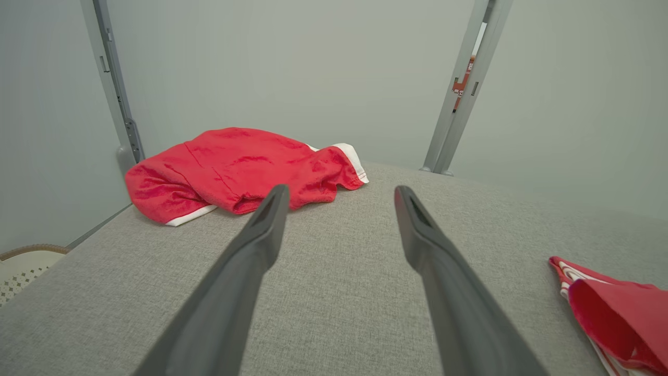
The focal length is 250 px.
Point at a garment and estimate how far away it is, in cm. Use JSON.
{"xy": [219, 171], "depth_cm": 32.3}
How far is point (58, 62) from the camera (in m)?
0.461
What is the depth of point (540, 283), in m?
0.251
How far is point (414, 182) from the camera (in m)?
0.412
